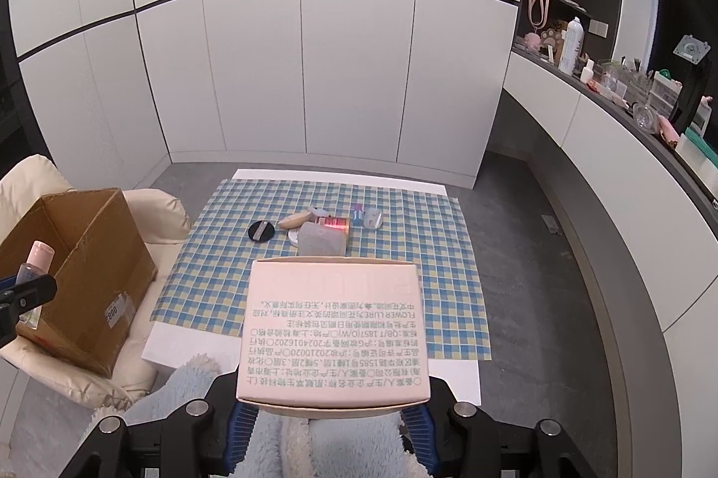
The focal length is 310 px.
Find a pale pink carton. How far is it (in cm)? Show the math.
Position in the image: (331, 331)
Opposite edges: (242, 333), (424, 335)
Apparent size = √((424 - 242)² + (335 - 333)²) = 182 px
Real size ≈ 5.0 cm
Depth = focal length · real size / apparent size = 310 · 5.0 / 182 = 8.5 cm
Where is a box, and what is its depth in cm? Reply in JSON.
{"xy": [74, 276], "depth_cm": 34.5}
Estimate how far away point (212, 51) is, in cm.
109.8
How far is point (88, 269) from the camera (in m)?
0.379
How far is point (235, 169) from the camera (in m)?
1.574
